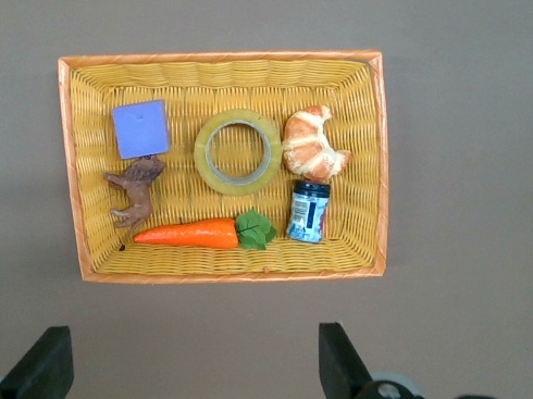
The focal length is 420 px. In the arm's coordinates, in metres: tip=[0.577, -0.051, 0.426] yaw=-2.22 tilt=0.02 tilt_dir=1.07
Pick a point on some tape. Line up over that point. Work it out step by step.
Tape: pixel (225, 184)
Where the gripper would land: (218, 187)
Error right in the image ≈ 0.010 m
Error up in the image ≈ 0.005 m
Image right, in the arm's axes = (cos(yaw), sin(yaw)) = (cos(-2.22), sin(-2.22)) = (-0.605, -0.797)
Image up, in the arm's axes = (-sin(yaw), cos(yaw)) = (0.797, -0.605)
Move = error right * image right + error up * image up = 0.010 * (-0.605, -0.797) + 0.005 * (0.797, -0.605) = (-0.002, -0.011) m
New position = tip + move = (0.577, -0.051) + (-0.002, -0.011) = (0.575, -0.062) m
Distance to move = sqrt((-0.002)^2 + (-0.011)^2) = 0.011 m
Lined up before moving (within 0.02 m)? 0.011 < 0.02, so yes
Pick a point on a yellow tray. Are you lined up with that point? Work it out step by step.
Yellow tray: pixel (271, 83)
Where the gripper would land: (218, 187)
Error right in the image ≈ 0.072 m
Error up in the image ≈ 0.136 m
Image right, in the arm's axes = (cos(yaw), sin(yaw)) = (cos(-2.22), sin(-2.22)) = (-0.605, -0.797)
Image up, in the arm's axes = (-sin(yaw), cos(yaw)) = (0.797, -0.605)
Move = error right * image right + error up * image up = 0.072 * (-0.605, -0.797) + 0.136 * (0.797, -0.605) = (0.065, -0.140) m
New position = tip + move = (0.577, -0.051) + (0.065, -0.140) = (0.642, -0.191) m
Distance to move = sqrt(0.065^2 + (-0.140)^2) = 0.154 m
Lined up (within 0.02 m)? 0.154 >= 0.02, so no
